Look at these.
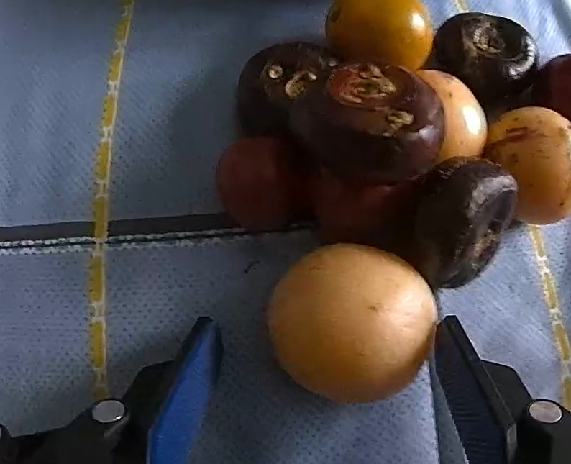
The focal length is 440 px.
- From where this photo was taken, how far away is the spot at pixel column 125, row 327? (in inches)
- 5.0 inches
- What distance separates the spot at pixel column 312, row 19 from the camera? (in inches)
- 6.7 inches
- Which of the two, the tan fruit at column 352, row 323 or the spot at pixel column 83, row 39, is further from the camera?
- The spot at pixel column 83, row 39
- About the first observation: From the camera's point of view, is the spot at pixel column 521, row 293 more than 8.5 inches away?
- No
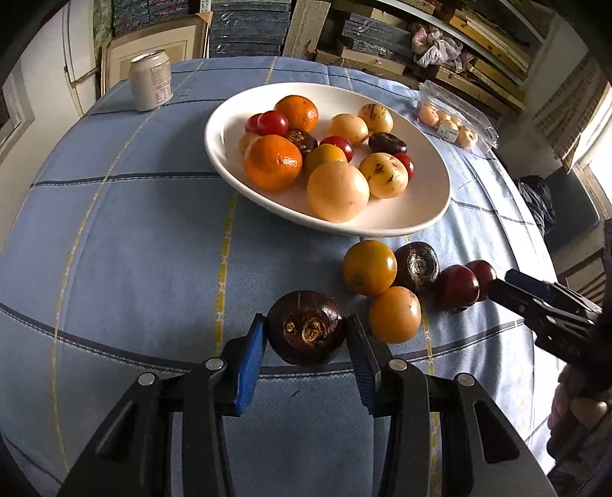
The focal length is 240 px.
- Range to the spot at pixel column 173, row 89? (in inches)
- 10.6 inches
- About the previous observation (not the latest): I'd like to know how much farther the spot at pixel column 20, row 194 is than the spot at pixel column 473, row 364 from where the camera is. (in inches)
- 1.9 inches
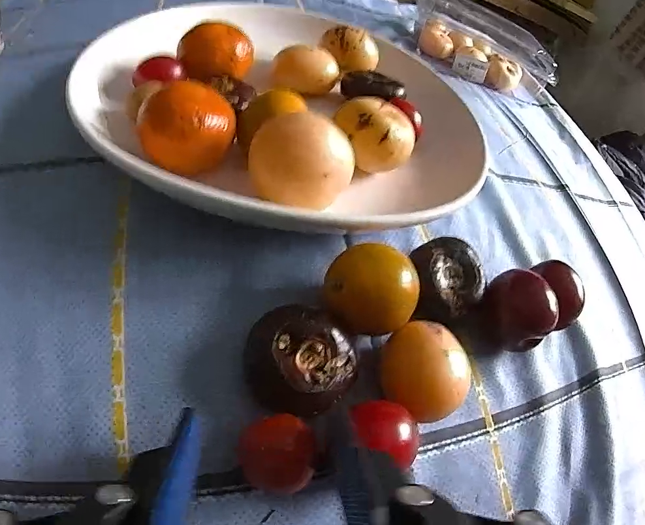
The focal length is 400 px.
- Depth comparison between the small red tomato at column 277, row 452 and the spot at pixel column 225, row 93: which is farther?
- The spot at pixel column 225, row 93
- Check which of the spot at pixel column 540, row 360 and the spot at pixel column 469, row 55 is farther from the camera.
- The spot at pixel column 469, row 55
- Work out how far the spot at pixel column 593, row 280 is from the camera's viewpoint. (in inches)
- 10.2 inches
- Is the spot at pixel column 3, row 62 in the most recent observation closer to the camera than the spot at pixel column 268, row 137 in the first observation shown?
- No
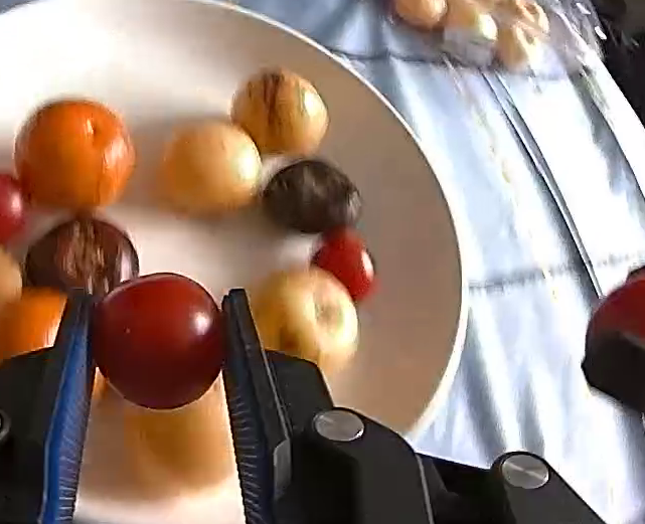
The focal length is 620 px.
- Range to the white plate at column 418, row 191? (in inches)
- 11.8 inches
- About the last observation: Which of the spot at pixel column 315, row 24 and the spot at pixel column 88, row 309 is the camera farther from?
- The spot at pixel column 315, row 24
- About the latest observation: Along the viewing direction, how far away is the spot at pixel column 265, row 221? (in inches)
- 11.1 inches
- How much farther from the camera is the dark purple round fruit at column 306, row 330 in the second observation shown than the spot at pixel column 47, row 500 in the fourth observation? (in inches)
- 1.4 inches
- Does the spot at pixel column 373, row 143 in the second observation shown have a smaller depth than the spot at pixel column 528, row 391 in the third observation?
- No
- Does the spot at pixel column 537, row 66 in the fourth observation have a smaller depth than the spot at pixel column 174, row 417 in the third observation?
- No
